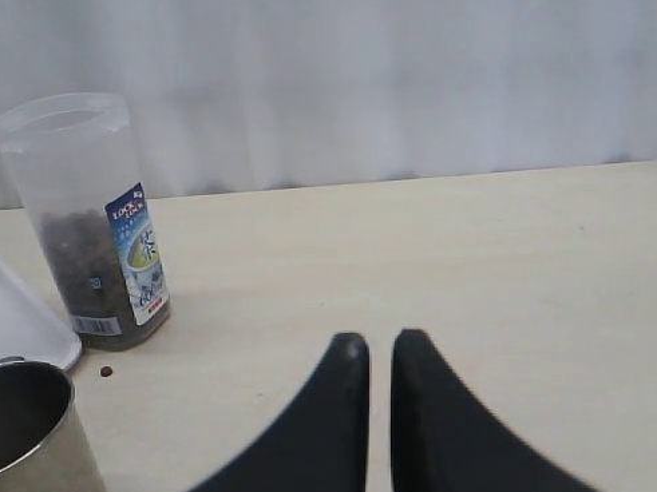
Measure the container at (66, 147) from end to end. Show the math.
Physical size ≈ 18.1 cm
Edges: (48, 98), (151, 335)
Size in the image = √((151 - 48)² + (335 - 98)²) = 258 px
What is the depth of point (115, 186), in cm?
43.8
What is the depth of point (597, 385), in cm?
41.4
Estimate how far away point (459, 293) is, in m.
0.515
